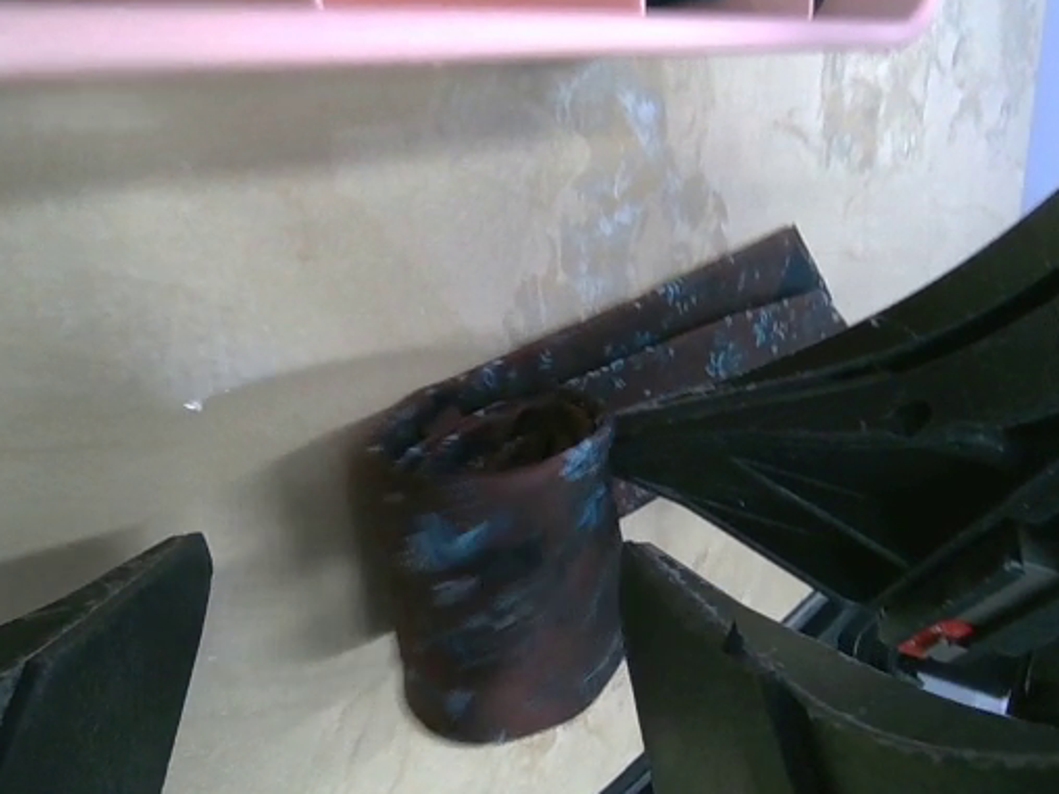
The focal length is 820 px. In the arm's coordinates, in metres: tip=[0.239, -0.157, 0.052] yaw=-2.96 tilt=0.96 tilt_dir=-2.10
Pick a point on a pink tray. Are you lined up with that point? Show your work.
Pink tray: pixel (392, 13)
Spot straight below the gripper: (275, 504)
Gap right in the picture ≈ -0.037 m, after correcting for the viewing angle (in raw pixels, the point is right of the landing spot)
Gap up in the picture ≈ 0.077 m
Picture right, in the arm's axes = (cos(yaw), sin(yaw)) = (cos(-2.96), sin(-2.96)) = (-0.984, -0.181)
Picture up, in the arm's axes = (-sin(yaw), cos(yaw)) = (0.181, -0.984)
Move = gap right · picture right + gap up · picture up = -0.037 · (-0.984, -0.181) + 0.077 · (0.181, -0.984) = (0.050, -0.069) m
Goal = tip + move = (0.239, -0.157) + (0.050, -0.069) = (0.289, -0.226) m
Distance to move = √(0.050² + (-0.069)²) = 0.085 m
Lined up (within 0.02 m)? 0.085 ≥ 0.02, so no
